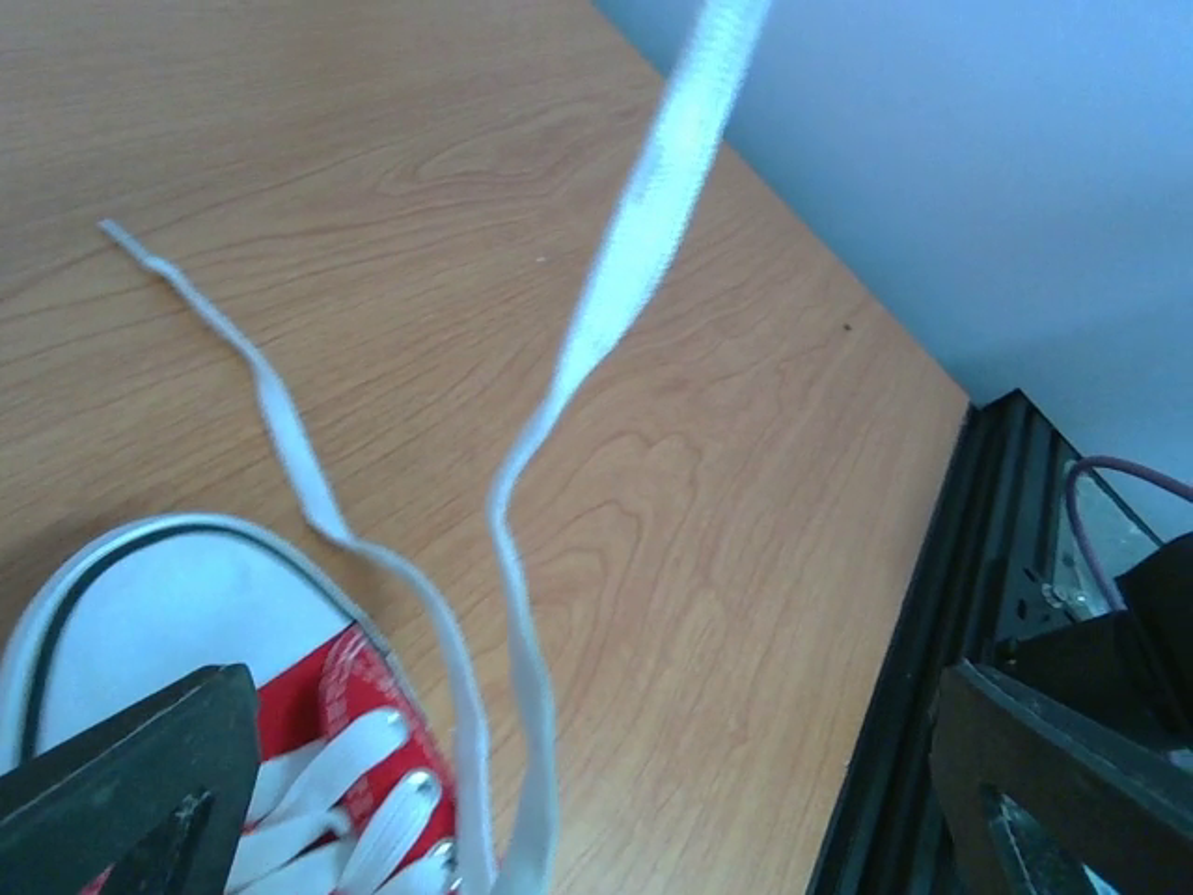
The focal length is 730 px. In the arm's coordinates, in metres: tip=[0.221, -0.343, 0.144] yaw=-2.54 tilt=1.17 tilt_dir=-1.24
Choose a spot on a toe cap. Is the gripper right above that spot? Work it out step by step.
Toe cap: pixel (178, 625)
Where the gripper would land: (386, 822)
Error right in the picture: about -0.051 m
Error up in the picture: about 0.034 m
Picture right, in the arm's axes = (cos(yaw), sin(yaw)) = (cos(-2.54), sin(-2.54)) = (-0.824, -0.566)
Picture up, in the arm's axes = (-sin(yaw), cos(yaw)) = (0.566, -0.824)
Move = error right * picture right + error up * picture up = -0.051 * (-0.824, -0.566) + 0.034 * (0.566, -0.824) = (0.061, 0.001) m
Target = tip + move = (0.221, -0.343) + (0.061, 0.001) = (0.282, -0.342) m
Distance to move = sqrt(0.061^2 + 0.001^2) = 0.061 m
Lined up (within 0.02 m)? 0.061 >= 0.02, so no
